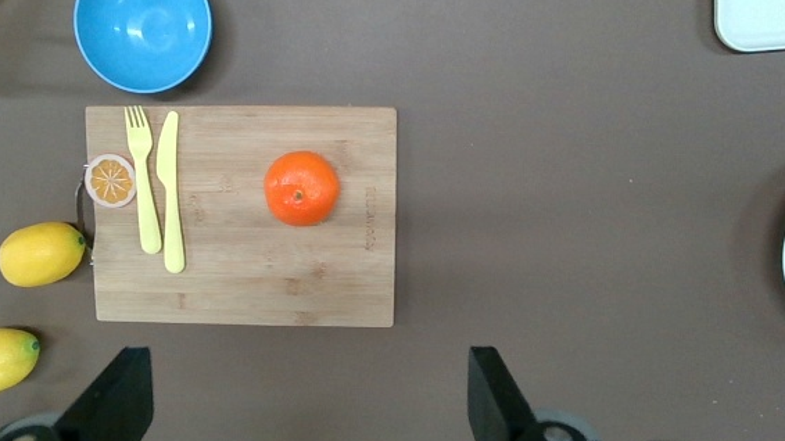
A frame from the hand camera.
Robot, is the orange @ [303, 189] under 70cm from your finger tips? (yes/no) Yes.
